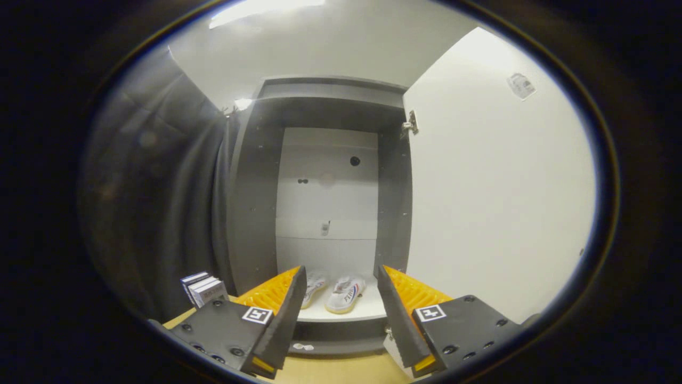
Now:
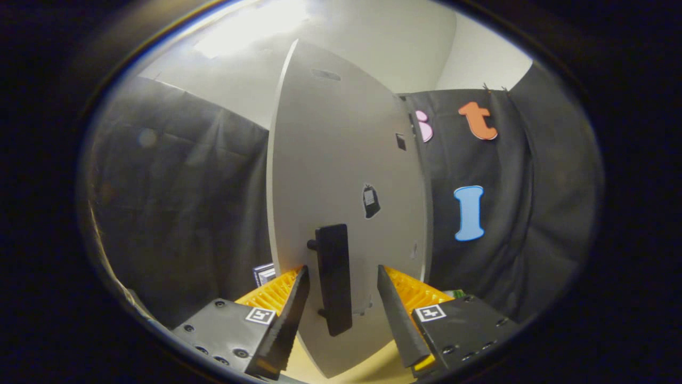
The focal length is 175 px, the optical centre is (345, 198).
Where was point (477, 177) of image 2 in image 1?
hidden
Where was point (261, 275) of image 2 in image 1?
[191, 288]
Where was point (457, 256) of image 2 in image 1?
hidden
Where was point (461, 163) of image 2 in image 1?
hidden
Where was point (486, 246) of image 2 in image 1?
hidden
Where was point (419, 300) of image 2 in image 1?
on the gripper
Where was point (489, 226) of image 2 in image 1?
hidden
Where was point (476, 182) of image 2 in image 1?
hidden
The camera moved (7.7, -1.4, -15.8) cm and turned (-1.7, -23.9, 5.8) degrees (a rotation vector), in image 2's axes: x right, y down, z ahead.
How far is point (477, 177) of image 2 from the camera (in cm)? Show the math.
Match in image 1: hidden, so can't triangulate
Estimated depth ~ 66.8 cm
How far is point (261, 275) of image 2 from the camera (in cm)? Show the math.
Match in image 1: (191, 288)
Lens distortion: too large to triangulate
Estimated depth ~ 63.3 cm
